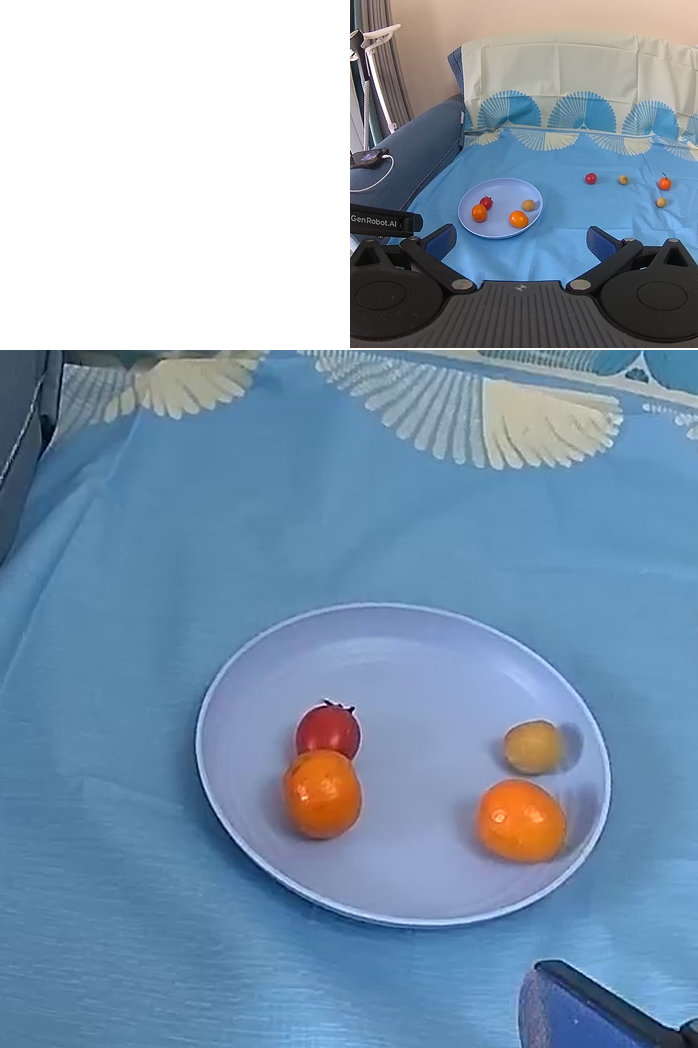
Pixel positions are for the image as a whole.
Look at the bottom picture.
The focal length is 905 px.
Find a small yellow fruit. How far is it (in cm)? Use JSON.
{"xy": [533, 744], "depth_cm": 41.8}
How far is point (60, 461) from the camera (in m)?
0.623
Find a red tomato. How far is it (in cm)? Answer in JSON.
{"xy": [329, 729], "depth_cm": 41.7}
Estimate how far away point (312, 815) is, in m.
0.386
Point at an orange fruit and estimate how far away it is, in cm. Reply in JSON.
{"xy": [323, 795], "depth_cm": 38.4}
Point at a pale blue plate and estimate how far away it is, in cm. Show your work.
Location: (405, 656)
Endpoints: (196, 766), (610, 766)
Apparent size = 610 - 196 = 414 px
Actual size ≈ 19.6 cm
Distance from the camera = focal length × actual size / apparent size = 905 × 19.6 / 414 = 42.8 cm
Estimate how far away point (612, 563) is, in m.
0.539
